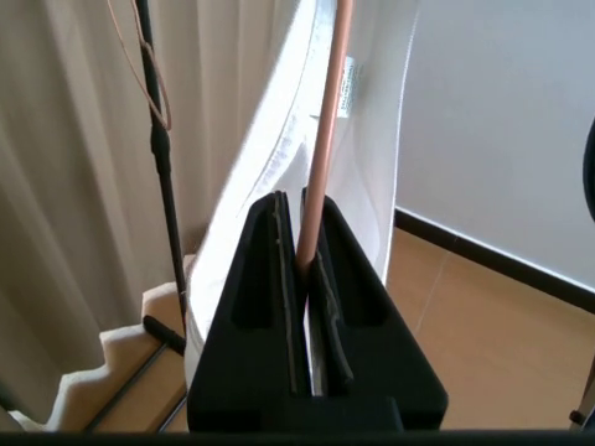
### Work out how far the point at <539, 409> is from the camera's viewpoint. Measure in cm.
It's roughly 131 cm from the lens.

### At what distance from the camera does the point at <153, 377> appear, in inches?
47 in.

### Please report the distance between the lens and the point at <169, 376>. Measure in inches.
47 in from the camera.

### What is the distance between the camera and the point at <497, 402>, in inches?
About 52 in.

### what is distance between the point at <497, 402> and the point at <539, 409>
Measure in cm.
Estimated: 13 cm.

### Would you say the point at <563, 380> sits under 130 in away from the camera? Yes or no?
Yes

